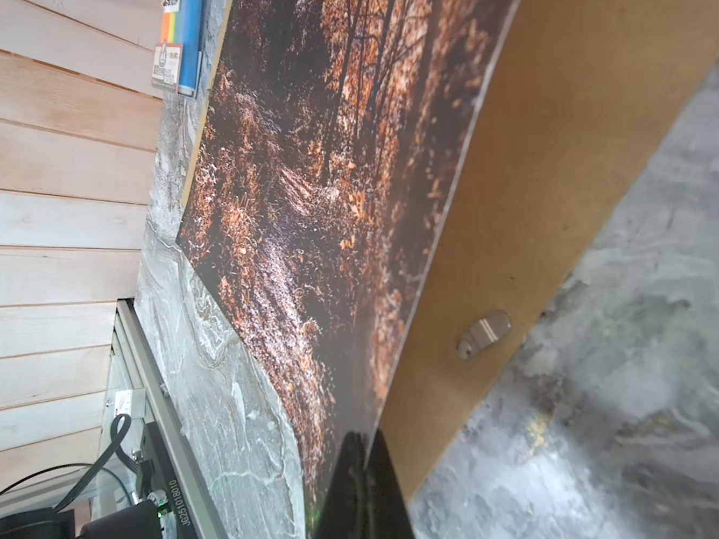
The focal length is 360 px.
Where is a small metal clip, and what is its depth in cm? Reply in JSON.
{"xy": [488, 330], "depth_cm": 11.7}
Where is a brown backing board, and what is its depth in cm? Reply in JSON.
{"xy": [635, 7], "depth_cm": 9.2}
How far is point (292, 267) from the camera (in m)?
0.18
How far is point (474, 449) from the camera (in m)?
0.12
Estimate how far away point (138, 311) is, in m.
0.44
